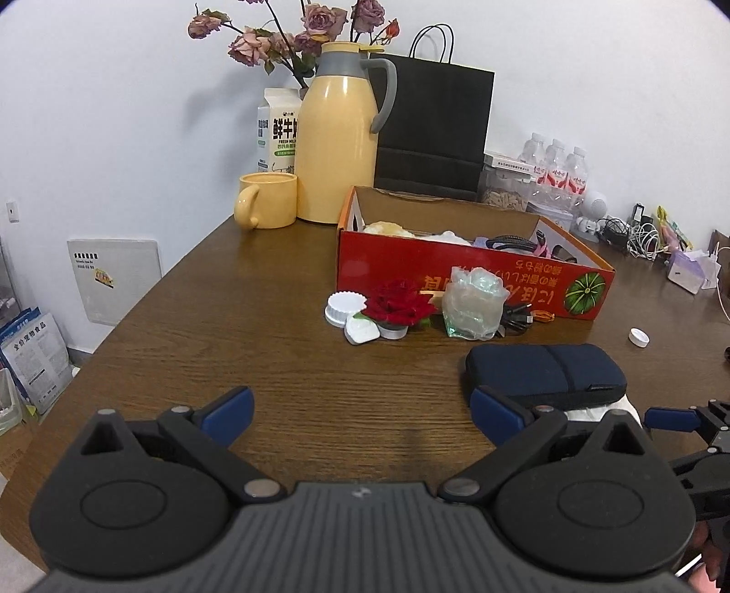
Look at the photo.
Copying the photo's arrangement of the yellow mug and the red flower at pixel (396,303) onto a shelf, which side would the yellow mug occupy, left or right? left
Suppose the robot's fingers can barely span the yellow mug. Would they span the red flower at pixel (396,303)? yes
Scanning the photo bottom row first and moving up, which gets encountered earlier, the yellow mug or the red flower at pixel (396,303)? the red flower
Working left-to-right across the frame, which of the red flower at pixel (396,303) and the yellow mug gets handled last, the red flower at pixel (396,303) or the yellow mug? the red flower
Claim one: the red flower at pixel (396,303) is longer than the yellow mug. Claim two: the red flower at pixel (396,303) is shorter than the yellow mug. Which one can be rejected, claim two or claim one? claim one
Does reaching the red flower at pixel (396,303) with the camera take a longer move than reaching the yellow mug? no
